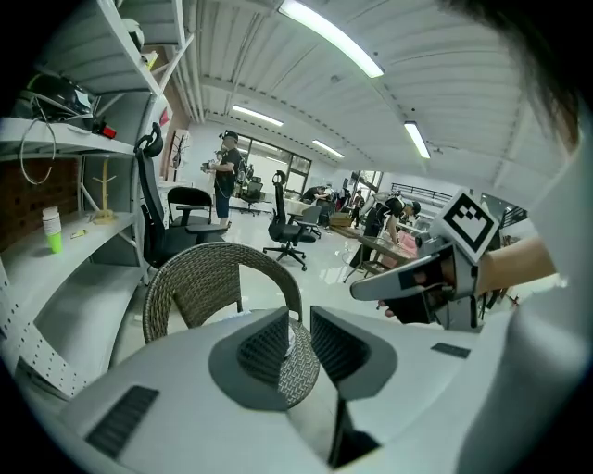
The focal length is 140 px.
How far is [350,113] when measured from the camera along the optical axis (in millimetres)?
2155

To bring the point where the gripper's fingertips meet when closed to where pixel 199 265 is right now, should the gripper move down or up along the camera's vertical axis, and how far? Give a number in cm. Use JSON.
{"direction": "down", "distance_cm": 3.7}

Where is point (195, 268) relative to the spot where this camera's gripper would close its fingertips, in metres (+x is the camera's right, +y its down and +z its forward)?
(-0.329, 0.043, 0.272)

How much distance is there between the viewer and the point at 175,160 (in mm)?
2071

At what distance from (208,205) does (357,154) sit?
4.53m

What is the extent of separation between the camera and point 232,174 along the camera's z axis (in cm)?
180.9

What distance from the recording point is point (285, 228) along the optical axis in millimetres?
1723

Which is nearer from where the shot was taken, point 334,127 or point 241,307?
point 241,307

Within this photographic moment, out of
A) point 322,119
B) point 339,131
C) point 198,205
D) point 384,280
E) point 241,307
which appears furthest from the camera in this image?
point 339,131

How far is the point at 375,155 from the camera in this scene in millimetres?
3613

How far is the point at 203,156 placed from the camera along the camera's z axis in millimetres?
3355

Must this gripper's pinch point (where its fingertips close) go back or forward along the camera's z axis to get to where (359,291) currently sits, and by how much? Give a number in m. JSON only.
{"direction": "forward", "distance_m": 0.043}

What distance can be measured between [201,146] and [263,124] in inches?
78.99

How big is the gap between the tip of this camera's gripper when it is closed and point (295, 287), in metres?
0.50

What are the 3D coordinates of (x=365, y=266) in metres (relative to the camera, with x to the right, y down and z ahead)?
(0.833, 0.346, 1.572)

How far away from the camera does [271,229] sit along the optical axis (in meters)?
1.71

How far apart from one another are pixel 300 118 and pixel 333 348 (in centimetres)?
384.9

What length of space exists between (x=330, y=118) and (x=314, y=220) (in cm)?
244.3

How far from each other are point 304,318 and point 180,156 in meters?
3.56

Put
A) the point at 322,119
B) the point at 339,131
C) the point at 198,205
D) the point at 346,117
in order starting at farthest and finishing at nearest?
the point at 339,131 → the point at 322,119 → the point at 346,117 → the point at 198,205

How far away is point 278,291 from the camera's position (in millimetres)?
1287

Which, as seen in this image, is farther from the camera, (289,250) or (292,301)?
(289,250)

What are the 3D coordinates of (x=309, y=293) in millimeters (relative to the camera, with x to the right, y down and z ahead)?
(134, 576, 1360)

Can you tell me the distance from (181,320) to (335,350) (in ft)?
3.63

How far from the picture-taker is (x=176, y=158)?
2.06 metres

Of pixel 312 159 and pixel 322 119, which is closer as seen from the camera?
pixel 322 119

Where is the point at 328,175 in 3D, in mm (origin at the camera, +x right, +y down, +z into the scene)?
(1311, -2587, 5409)
